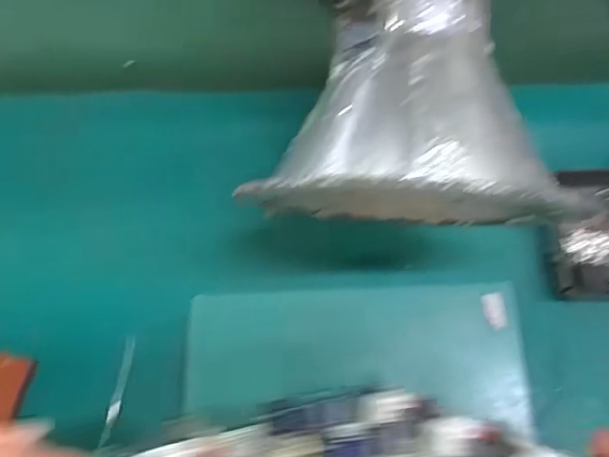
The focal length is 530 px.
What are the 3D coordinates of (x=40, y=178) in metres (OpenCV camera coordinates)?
(-0.217, -0.043, 0.457)

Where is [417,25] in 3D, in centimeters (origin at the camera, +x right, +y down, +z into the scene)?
(5.5, -9.7, 24.4)

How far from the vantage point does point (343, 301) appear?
374 mm

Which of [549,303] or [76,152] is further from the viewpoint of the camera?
[76,152]

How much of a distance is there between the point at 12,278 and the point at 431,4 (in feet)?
1.231

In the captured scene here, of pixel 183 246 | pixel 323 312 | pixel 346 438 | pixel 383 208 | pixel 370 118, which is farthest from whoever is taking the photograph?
pixel 183 246

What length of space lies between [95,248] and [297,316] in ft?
0.635

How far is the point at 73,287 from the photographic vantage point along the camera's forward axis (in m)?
0.446

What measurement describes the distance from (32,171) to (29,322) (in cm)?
12.3

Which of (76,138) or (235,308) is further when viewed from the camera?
(76,138)

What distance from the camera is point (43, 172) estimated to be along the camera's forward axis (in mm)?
458

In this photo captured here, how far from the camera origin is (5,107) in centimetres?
46.0

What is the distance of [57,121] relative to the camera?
1.540 ft

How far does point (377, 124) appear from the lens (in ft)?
0.831

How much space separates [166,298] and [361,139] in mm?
257

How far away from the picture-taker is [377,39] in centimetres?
24.8

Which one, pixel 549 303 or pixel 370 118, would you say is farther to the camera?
pixel 549 303

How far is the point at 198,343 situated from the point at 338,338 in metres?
0.093

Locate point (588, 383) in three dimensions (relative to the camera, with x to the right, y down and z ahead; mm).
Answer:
(193, 104, 351)

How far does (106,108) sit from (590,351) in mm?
437

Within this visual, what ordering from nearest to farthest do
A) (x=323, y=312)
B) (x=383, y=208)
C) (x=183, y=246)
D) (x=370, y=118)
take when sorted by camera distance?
(x=370, y=118) → (x=383, y=208) → (x=323, y=312) → (x=183, y=246)

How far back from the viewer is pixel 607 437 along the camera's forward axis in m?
0.212

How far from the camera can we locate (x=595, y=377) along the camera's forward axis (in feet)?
1.153
